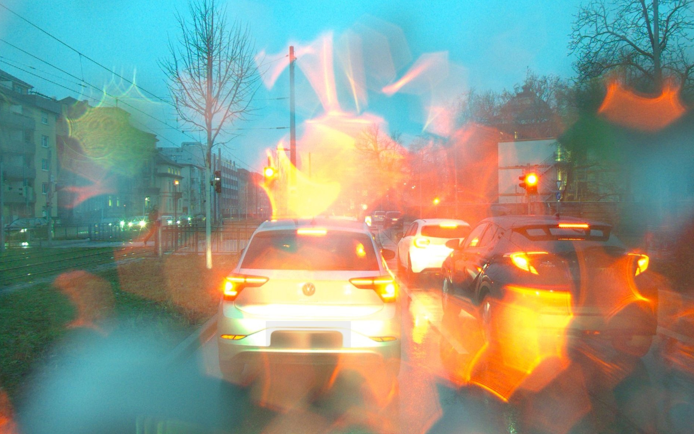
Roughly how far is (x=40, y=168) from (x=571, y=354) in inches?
3038

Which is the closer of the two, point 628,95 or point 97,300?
point 97,300

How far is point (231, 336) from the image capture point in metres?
5.14

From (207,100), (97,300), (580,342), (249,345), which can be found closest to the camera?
(249,345)

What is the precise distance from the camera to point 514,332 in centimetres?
616

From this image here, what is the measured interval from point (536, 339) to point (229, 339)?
10.2 ft

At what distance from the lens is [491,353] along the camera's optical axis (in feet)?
20.2

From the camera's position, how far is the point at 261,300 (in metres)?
5.13

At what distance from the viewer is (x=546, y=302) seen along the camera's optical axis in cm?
606

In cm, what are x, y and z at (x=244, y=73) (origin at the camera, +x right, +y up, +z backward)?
(-256, 339, -1486)

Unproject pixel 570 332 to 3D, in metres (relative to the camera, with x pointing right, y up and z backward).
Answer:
(2.25, -1.11, -6.00)

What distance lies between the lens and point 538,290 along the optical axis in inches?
240

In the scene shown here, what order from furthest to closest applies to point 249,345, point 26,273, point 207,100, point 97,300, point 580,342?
point 26,273
point 207,100
point 97,300
point 580,342
point 249,345

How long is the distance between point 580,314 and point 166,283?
8492 millimetres

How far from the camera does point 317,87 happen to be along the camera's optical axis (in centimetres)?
3133

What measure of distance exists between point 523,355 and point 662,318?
4.77 feet

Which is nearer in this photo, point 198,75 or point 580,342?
point 580,342

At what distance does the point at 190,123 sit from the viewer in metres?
14.2

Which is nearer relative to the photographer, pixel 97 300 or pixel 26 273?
pixel 97 300

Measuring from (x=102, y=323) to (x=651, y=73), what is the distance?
508 inches

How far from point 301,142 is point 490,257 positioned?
2567 centimetres

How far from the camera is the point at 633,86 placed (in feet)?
46.6

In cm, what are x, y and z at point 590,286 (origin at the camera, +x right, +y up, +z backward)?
(246, -66, -602)
